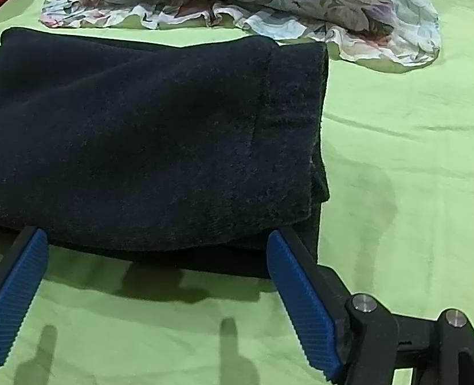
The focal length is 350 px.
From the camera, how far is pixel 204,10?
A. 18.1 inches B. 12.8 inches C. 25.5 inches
B.
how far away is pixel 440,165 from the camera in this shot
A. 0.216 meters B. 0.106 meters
A.
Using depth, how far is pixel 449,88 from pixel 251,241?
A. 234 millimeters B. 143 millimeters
A.
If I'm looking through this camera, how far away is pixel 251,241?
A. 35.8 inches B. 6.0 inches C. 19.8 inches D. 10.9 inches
B.
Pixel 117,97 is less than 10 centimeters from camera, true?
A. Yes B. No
B.
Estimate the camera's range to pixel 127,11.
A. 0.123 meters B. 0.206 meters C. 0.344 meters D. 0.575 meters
C.
